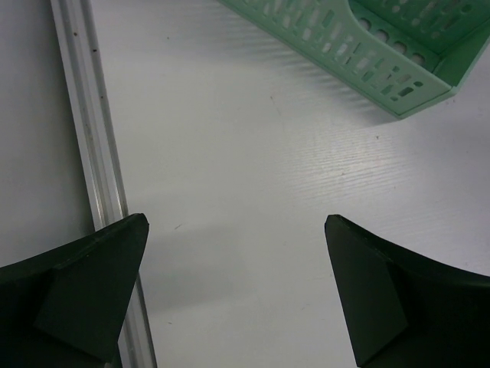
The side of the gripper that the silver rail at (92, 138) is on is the left.
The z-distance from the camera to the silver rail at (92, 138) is 32.7 centimeters.
